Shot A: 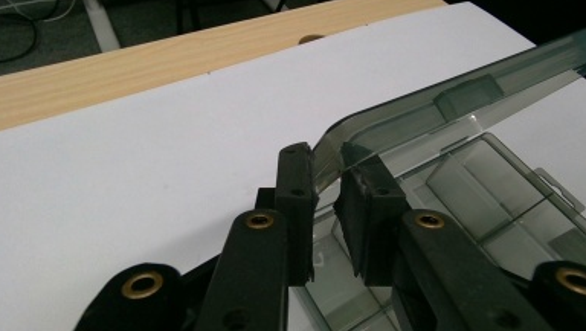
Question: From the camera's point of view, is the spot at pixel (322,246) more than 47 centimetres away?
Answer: no

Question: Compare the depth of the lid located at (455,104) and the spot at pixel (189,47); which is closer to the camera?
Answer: the lid located at (455,104)

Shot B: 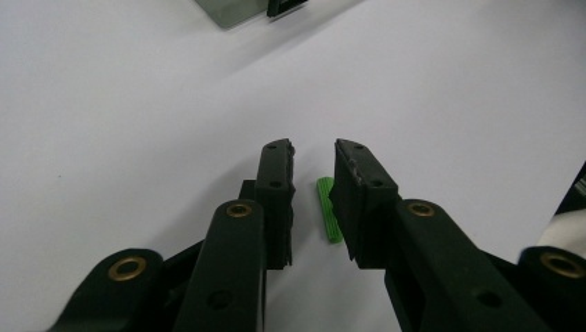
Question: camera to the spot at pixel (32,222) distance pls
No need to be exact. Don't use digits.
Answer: ten centimetres

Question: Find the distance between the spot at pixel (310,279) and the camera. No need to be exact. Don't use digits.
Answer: eleven centimetres

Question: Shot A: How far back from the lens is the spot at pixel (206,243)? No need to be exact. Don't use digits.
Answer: twenty-three centimetres

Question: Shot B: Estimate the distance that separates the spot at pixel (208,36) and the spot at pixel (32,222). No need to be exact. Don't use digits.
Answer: ten centimetres

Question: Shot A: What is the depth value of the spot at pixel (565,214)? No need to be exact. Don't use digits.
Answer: twenty-three centimetres

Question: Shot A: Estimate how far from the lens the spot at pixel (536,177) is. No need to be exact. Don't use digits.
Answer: twenty-four centimetres

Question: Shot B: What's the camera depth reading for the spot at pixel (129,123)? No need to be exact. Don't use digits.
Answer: twelve centimetres

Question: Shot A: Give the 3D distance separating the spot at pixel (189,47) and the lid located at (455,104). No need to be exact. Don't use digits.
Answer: thirty-five centimetres

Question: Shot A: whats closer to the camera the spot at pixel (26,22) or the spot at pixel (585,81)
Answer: the spot at pixel (585,81)

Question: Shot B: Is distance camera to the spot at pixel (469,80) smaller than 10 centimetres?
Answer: no

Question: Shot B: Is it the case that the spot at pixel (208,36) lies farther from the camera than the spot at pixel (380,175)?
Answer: yes

